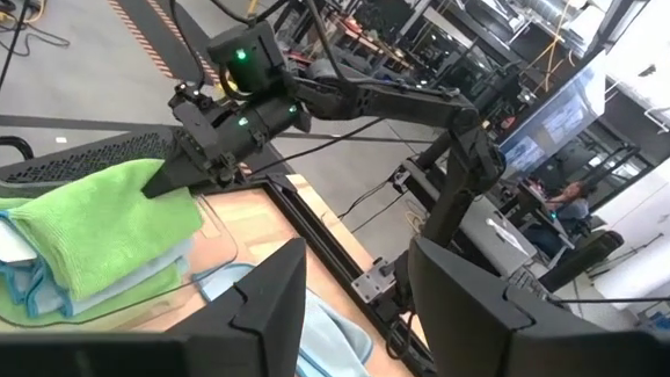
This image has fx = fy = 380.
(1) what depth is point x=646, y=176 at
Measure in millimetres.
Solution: 4102 millimetres
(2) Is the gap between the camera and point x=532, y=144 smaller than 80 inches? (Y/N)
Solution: Y
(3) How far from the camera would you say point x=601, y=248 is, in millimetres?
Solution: 2713 millimetres
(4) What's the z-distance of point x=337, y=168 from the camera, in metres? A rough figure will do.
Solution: 3.33 metres
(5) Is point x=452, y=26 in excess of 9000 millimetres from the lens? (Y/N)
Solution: N
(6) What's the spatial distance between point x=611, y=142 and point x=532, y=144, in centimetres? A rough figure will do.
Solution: 384 centimetres
